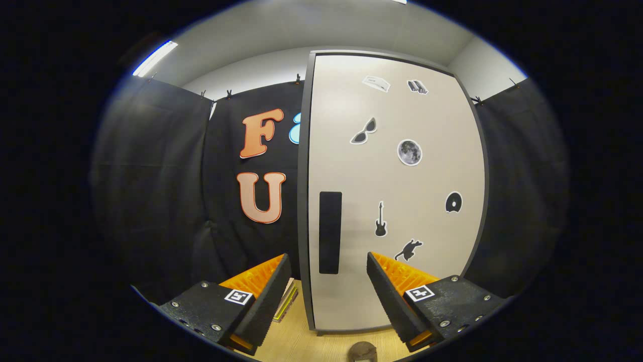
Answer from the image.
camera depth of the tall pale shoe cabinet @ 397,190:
27.9 centimeters
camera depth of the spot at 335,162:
29.0 centimeters
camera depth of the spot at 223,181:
85.0 centimeters
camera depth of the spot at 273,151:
83.3 centimeters
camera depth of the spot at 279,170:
83.0 centimeters
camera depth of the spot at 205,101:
78.2 centimeters
